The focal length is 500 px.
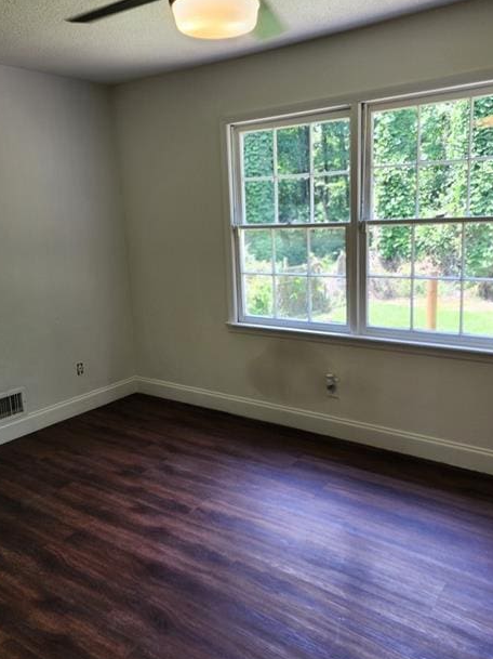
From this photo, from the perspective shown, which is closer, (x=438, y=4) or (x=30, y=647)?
(x=30, y=647)

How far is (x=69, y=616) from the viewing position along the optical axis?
2.02m

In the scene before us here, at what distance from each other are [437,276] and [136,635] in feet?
7.64

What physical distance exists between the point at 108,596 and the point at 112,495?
0.79 meters

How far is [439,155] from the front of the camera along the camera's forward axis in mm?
2754

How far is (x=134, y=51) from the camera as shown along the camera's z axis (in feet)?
10.0

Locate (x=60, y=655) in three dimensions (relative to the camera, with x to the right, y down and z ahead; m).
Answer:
(-0.67, 1.17, 1.84)

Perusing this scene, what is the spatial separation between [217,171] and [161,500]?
2.25m

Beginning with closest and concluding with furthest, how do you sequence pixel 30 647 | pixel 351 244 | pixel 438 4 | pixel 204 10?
pixel 204 10 → pixel 30 647 → pixel 438 4 → pixel 351 244

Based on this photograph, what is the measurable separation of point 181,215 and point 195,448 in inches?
69.4

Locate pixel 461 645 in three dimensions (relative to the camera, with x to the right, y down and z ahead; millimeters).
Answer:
(764, 1121, 1824)

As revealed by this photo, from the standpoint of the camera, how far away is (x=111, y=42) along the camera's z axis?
2873mm

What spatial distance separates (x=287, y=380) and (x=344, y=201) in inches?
51.4

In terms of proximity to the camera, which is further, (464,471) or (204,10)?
(464,471)

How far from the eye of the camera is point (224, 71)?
339cm

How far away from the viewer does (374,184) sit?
3.01 meters

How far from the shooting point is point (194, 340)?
405 centimetres

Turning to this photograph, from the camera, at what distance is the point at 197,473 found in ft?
10.1

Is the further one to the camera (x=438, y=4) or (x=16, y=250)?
(x=16, y=250)

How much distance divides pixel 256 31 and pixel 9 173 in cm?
219

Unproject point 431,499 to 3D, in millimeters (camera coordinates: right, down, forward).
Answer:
(988, 901, 2694)

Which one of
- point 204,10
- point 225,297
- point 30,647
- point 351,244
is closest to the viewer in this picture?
point 204,10

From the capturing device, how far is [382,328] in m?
3.16
